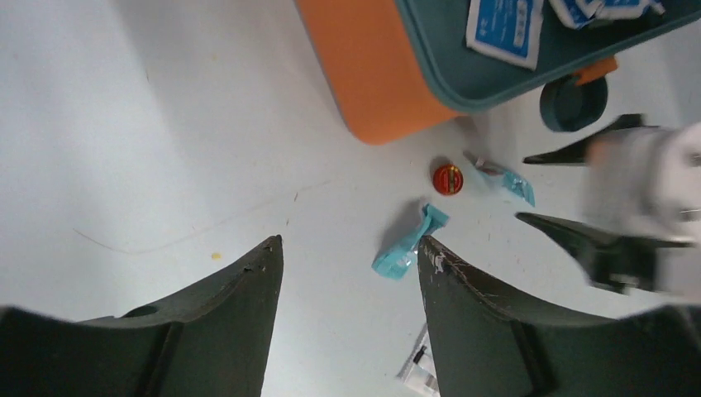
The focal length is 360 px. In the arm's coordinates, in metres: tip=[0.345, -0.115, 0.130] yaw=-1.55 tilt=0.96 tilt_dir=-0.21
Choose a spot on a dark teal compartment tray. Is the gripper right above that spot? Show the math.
Dark teal compartment tray: at (473, 82)
Spot straight below the gripper: (301, 233)
Error right in the picture ≈ 0.075 m
Error up in the picture ≈ 0.084 m
Picture right, in the arm's axes = (cos(yaw), sin(yaw)) = (cos(-1.55), sin(-1.55)) = (0.021, -1.000)
Picture up, in the arm's axes = (-sin(yaw), cos(yaw)) = (1.000, 0.021)
Move = error right · picture right + error up · picture up = 0.075 · (0.021, -1.000) + 0.084 · (1.000, 0.021) = (0.086, -0.073) m
Goal = tip + move = (0.345, -0.115) + (0.086, -0.073) = (0.431, -0.188) m
Length of the move = √(0.086² + (-0.073)²) = 0.113 m
Lined up (within 0.02 m)? 0.113 ≥ 0.02, so no
